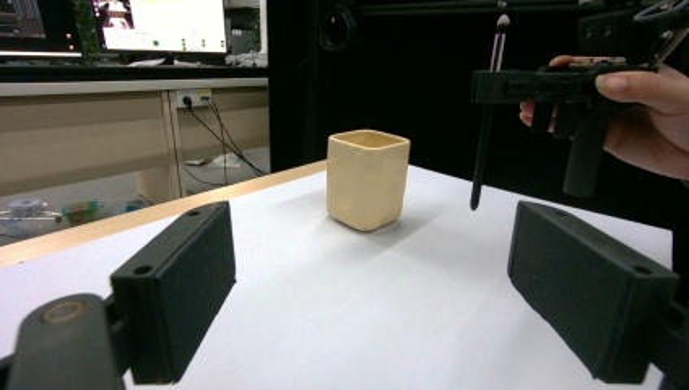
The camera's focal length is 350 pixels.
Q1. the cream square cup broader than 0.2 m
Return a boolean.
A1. false

